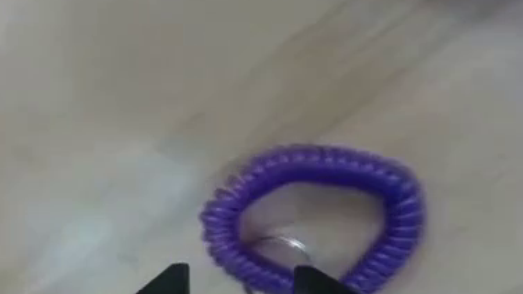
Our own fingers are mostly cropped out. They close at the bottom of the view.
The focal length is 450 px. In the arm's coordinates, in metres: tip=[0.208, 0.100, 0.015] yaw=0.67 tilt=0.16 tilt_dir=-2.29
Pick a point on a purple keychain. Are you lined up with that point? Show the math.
Purple keychain: at (314, 232)
Where the gripper would land: (254, 265)
Offset right in the image ≈ 0.016 m
Offset up in the image ≈ 0.008 m
Image right, in the arm's axes = (cos(yaw), sin(yaw)) = (cos(0.67), sin(0.67)) = (0.784, 0.621)
Image up, in the arm's axes = (-sin(yaw), cos(yaw)) = (-0.621, 0.784)
Move = offset right × image right + offset up × image up = 0.016 × (0.784, 0.621) + 0.008 × (-0.621, 0.784) = (0.008, 0.016) m
Goal = tip + move = (0.208, 0.100) + (0.008, 0.016) = (0.216, 0.116) m
Length of the move = √(0.008² + 0.016²) = 0.018 m
Lined up (within 0.02 m)? 0.018 < 0.02, so yes
